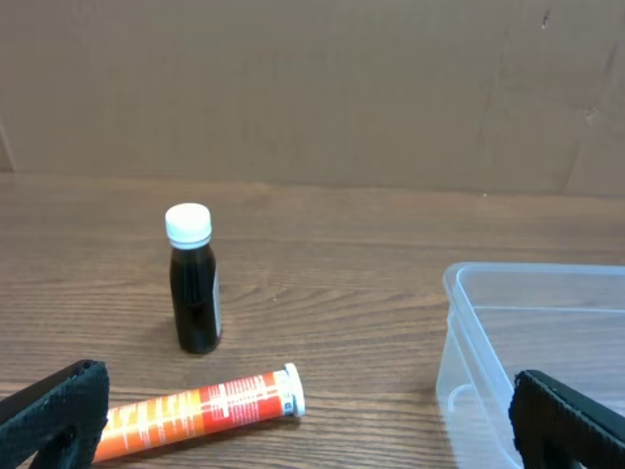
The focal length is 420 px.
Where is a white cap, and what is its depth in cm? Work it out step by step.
Location: (186, 215)
Edge pixels: (188, 203), (188, 249)
Apparent size = 249 - 203 = 46 px
Actual size ≈ 3.3 cm
Distance from the camera = focal length × actual size / apparent size = 420 × 3.3 / 46 = 30.1 cm
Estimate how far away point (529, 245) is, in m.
0.494
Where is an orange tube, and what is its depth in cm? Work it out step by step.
Location: (155, 422)
Edge pixels: (190, 391), (200, 434)
Apparent size = √((200 - 190)² + (434 - 391)²) = 44 px
Actual size ≈ 2.6 cm
Distance from the camera = focal length × actual size / apparent size = 420 × 2.6 / 44 = 24.8 cm
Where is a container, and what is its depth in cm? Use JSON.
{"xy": [615, 327], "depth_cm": 29.4}
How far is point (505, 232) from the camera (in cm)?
52.0
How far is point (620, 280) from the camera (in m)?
0.268
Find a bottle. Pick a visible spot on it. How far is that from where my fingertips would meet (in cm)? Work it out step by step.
Where the fingertips would meet: pixel (305, 386), depth ≈ 9.5 cm
Bottle: pixel (195, 295), depth ≈ 29.8 cm
Forward = object depth - fingertip depth = 29.8 - 9.5 = 20.3 cm
Right of the fingertips ≈ -7.9 cm
Down from the fingertips ≈ 0.7 cm
Straight-line distance = √(forward² + right² + down²) = √(20.3² + (-7.9)² + 0.7²) = 21.8 cm
